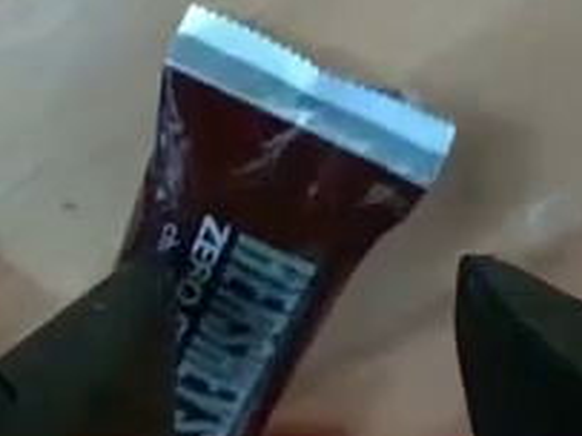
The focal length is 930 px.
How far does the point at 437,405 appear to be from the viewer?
136 millimetres

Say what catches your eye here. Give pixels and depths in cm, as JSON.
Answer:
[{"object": "dark brown candy bar", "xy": [273, 253], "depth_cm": 10.4}]

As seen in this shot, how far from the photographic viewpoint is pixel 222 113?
98mm

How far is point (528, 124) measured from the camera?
106 mm

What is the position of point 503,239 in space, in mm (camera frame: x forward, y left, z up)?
(116, -26, -2)

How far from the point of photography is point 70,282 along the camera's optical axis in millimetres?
126

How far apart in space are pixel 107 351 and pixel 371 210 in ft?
0.114

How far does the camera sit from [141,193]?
10.8cm

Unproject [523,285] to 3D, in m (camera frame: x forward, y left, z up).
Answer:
(0.098, -0.024, -0.007)

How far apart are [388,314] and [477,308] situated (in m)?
0.027

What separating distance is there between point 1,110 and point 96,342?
1.64 inches

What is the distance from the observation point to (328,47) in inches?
3.99

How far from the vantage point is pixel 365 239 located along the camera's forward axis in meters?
0.104

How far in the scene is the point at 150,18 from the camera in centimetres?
10.1

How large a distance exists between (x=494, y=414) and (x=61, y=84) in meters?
0.059
